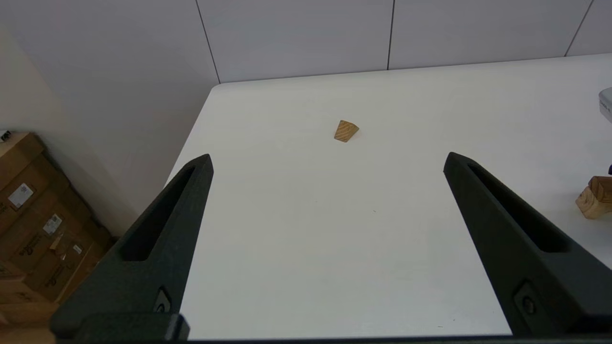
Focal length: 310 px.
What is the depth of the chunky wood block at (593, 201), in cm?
37.6
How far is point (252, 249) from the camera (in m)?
0.38
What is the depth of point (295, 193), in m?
0.45
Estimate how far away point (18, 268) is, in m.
0.86
